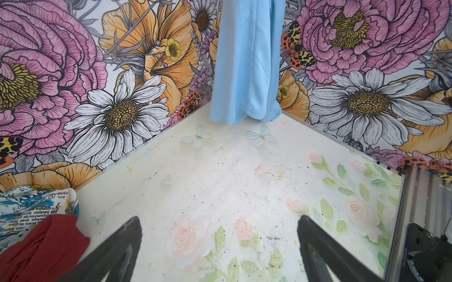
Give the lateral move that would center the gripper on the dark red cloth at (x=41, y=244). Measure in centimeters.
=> left 33 cm
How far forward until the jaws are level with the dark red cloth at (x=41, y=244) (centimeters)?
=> 12 cm
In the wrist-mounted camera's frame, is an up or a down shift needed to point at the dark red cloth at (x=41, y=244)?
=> down
